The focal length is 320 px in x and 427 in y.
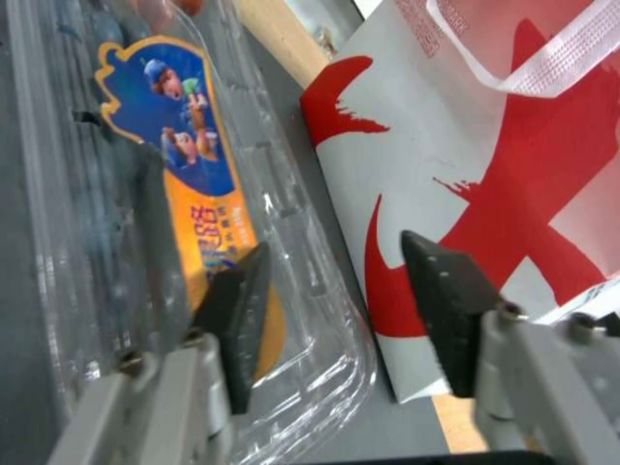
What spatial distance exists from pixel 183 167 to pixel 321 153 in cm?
25.4

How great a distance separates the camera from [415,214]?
268mm

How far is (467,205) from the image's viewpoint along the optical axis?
0.24 meters

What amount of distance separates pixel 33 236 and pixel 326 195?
0.26 metres

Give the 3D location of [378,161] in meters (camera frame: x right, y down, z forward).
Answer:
(0.064, -0.052, 0.297)

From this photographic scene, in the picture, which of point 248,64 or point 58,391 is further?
point 248,64

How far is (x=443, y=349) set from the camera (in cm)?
9.5

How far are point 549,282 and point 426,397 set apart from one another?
0.15 meters

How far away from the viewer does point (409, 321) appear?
0.859 ft

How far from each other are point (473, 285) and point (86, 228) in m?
0.13

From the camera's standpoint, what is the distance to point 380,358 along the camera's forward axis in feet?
0.92

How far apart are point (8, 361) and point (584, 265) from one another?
0.29m

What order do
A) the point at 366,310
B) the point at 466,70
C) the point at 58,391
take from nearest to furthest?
1. the point at 58,391
2. the point at 466,70
3. the point at 366,310

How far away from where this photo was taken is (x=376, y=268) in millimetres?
288

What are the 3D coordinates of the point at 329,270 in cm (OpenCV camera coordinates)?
(1.7, 2.4, 27.4)

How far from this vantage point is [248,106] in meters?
0.29

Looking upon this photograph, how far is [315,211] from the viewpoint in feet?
0.99

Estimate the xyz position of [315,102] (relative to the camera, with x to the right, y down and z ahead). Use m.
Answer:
(0.006, -0.118, 0.376)

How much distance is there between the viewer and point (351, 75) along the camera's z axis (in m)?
0.34

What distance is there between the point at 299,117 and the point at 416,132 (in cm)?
15.5

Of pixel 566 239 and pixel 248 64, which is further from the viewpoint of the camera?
pixel 248 64

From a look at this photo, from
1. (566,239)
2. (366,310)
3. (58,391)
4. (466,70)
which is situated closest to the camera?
(58,391)

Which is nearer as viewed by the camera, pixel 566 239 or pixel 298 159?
pixel 566 239
